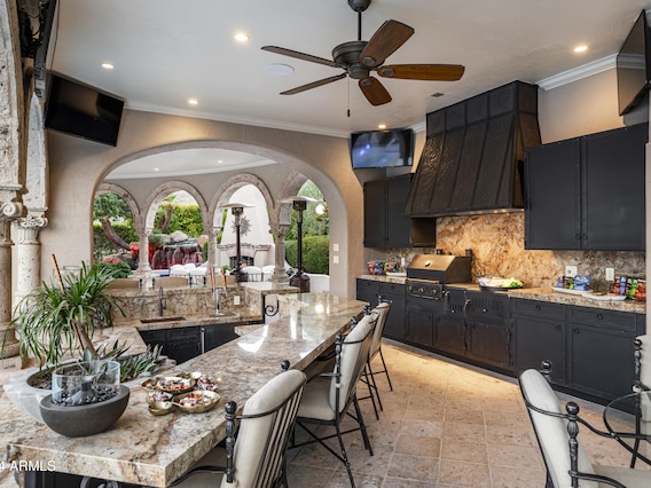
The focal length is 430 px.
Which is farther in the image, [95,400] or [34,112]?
[34,112]

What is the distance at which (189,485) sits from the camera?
1.62 metres

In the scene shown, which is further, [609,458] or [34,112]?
[34,112]

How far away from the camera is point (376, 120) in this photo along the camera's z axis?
249 inches

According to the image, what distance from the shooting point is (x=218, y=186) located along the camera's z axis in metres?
11.5

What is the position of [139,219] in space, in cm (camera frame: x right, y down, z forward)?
(-523, -69, 1233)

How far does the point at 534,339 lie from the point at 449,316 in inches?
45.9

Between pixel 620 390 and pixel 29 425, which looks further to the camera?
pixel 620 390

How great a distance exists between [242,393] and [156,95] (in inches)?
177

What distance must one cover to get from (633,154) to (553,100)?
138 cm

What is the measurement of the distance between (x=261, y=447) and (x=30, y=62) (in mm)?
3151

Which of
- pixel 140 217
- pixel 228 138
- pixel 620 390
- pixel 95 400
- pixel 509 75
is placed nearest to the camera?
pixel 95 400

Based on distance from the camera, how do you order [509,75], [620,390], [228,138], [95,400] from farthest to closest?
[228,138] > [509,75] > [620,390] > [95,400]

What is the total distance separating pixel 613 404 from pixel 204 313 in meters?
4.00

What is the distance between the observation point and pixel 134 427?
1507mm

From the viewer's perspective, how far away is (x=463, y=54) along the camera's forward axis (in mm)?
4097

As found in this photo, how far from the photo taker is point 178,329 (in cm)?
444

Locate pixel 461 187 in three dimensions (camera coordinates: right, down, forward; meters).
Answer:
(1.69, -0.71, 5.31)

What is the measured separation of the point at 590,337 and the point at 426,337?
2186 millimetres

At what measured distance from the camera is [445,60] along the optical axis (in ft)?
13.9

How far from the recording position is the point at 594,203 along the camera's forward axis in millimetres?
3984

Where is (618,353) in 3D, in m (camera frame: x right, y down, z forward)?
(2.49, 0.93, 3.59)

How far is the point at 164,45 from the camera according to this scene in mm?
3936
